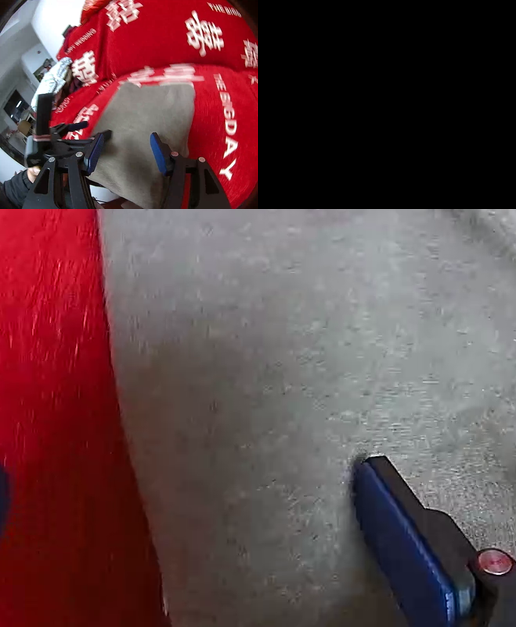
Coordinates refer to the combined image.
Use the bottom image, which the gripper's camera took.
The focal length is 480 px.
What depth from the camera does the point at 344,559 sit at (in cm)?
10.7

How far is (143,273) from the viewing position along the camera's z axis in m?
0.146

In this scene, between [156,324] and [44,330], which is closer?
[156,324]

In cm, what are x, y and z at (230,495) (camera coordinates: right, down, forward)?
(-0.6, 1.9, 11.4)

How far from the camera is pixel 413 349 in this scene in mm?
142

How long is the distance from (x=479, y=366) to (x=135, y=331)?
0.357 ft

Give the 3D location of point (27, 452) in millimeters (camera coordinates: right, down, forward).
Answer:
(-79, 14, 155)

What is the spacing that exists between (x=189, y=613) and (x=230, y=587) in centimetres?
1.1

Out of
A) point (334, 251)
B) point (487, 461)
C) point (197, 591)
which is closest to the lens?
point (197, 591)

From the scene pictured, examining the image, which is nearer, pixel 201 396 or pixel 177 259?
pixel 201 396

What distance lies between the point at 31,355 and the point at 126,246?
59 mm

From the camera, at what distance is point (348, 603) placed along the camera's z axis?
0.338 ft

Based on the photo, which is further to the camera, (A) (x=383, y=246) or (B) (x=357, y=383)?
(A) (x=383, y=246)

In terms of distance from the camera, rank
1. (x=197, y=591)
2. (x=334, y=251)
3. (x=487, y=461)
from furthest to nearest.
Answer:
(x=334, y=251) → (x=487, y=461) → (x=197, y=591)

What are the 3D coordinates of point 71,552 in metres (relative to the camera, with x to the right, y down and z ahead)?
(-0.058, 0.046, 0.144)

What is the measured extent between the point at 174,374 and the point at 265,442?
0.031 m

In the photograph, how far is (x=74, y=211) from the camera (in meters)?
0.214

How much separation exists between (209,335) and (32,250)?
0.410 ft

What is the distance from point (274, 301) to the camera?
140 mm

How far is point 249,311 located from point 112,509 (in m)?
0.077

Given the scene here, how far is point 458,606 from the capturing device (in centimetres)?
7.5

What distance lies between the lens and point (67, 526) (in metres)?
0.147

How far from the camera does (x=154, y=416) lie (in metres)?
0.125
